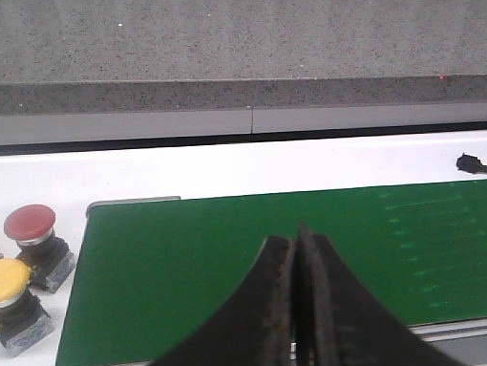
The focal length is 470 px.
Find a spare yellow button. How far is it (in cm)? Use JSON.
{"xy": [8, 292], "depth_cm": 33.5}
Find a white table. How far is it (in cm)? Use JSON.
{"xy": [276, 165], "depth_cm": 57.7}
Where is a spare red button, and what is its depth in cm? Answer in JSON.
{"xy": [31, 238], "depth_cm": 37.8}
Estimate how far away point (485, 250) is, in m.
0.400
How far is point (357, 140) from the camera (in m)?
0.629
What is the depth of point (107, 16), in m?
0.648
